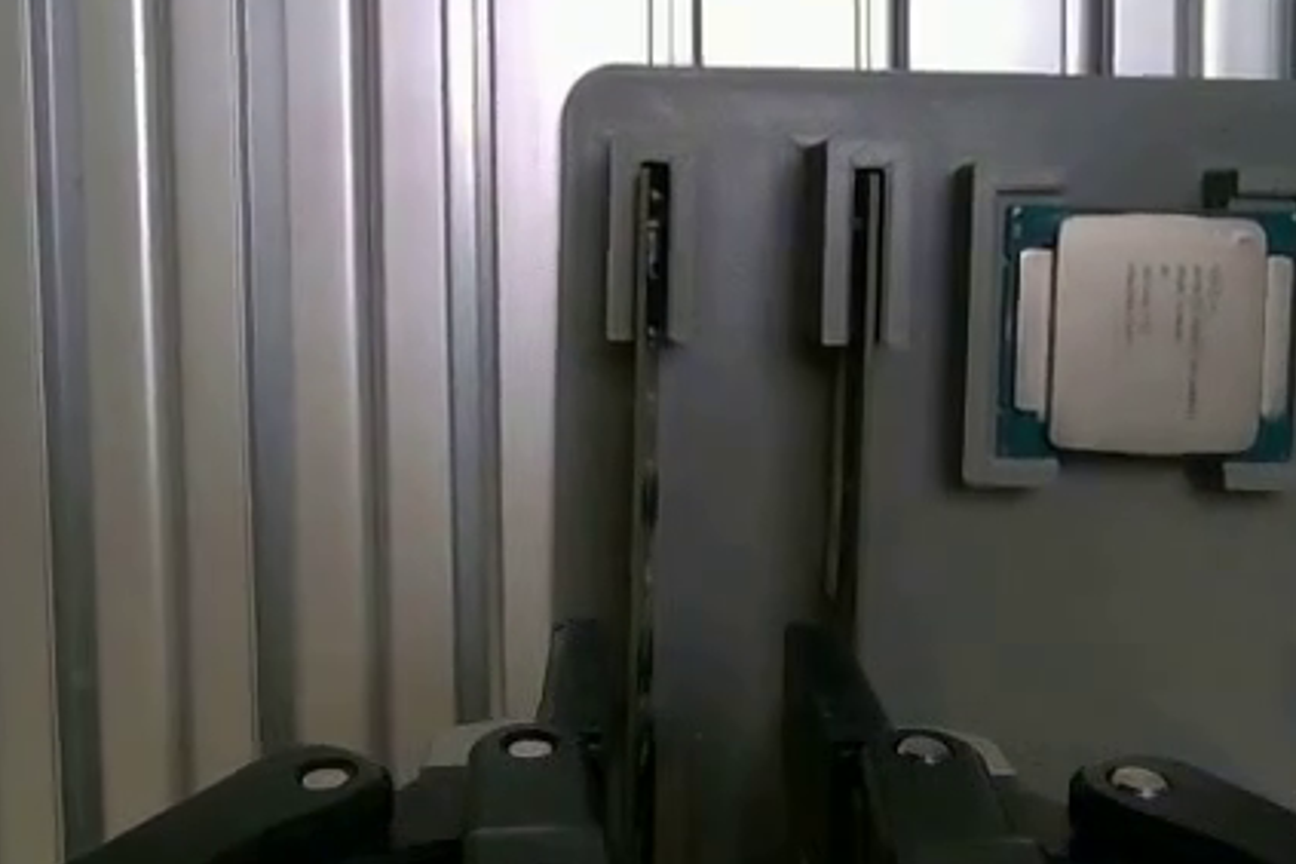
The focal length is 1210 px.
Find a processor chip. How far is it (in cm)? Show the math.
Position in the image: (1159, 292)
Edge pixels: (1156, 455), (1166, 216)
Size in the image = √((1166 - 1156)² + (455 - 216)²) = 239 px
True size ≈ 4.2 cm
Depth = focal length · true size / size in the image = 1210 · 4.2 / 239 = 21.3 cm
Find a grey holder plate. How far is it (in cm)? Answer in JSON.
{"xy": [1116, 608], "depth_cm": 22.8}
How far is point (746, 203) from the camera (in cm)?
22.6
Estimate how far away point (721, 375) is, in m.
0.23
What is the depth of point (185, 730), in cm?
23.8
